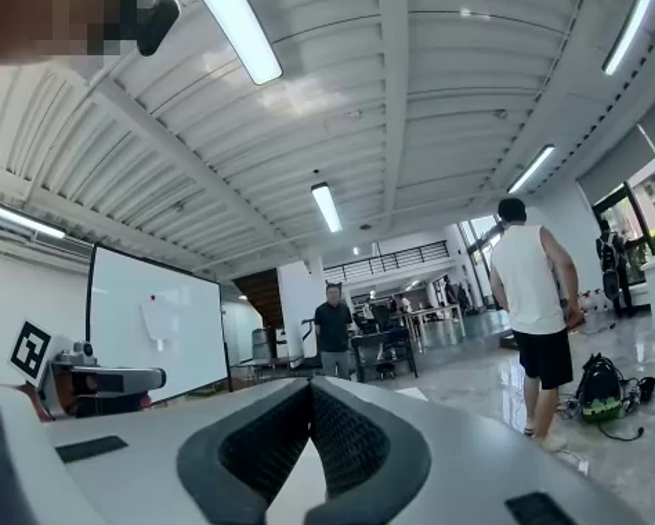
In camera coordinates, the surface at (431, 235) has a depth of 5.97 metres.
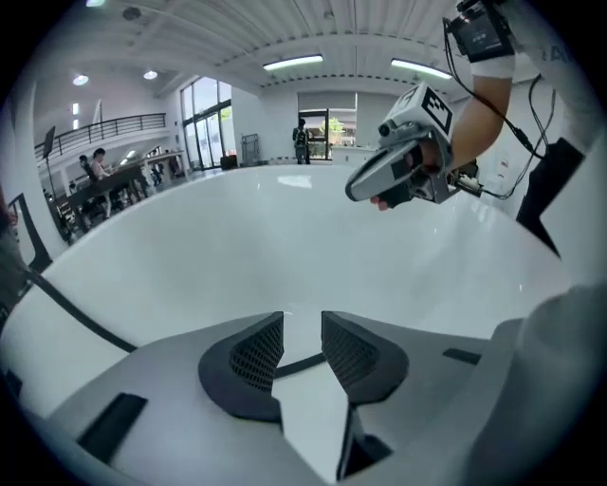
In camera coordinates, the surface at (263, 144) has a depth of 4.30 metres.
